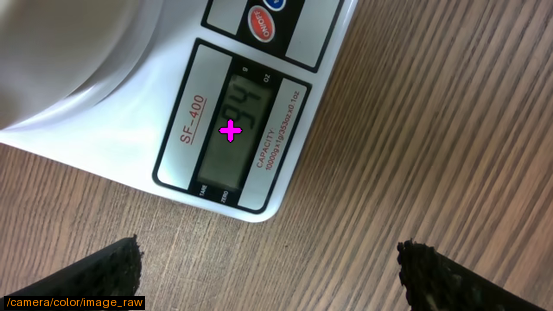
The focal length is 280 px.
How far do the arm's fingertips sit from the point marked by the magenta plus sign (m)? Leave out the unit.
0.061
